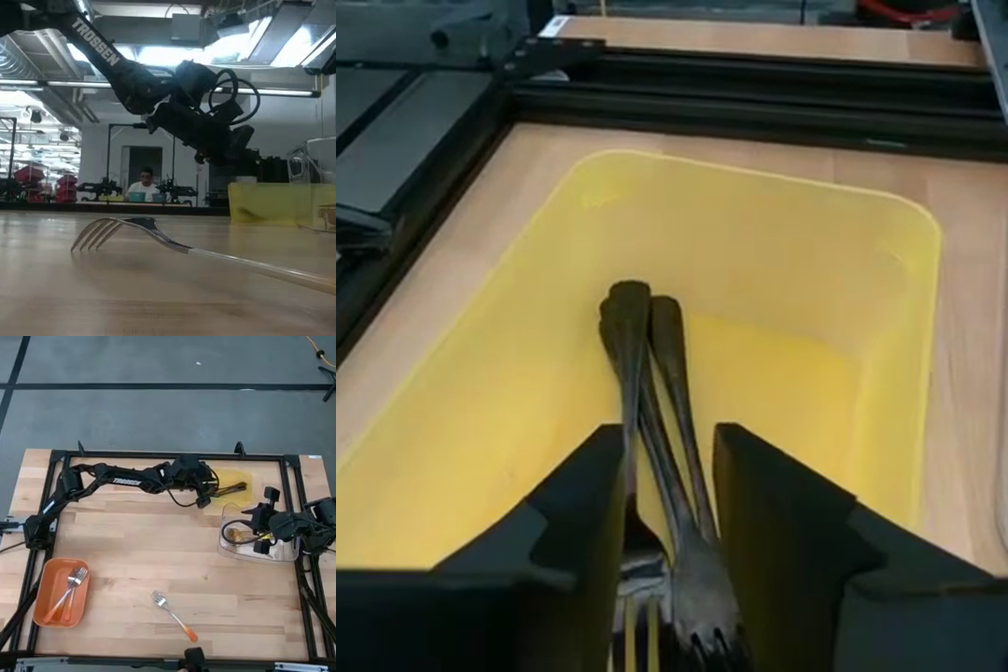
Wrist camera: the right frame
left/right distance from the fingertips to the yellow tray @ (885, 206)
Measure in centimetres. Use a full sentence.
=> The off-center distance of the yellow tray @ (885, 206) from the gripper centerline is 8.0 centimetres right.
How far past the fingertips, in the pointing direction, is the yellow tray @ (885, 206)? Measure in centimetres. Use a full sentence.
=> Moving straight along its axis, the tool tip reaches the level of the yellow tray @ (885, 206) after 10.5 centimetres.
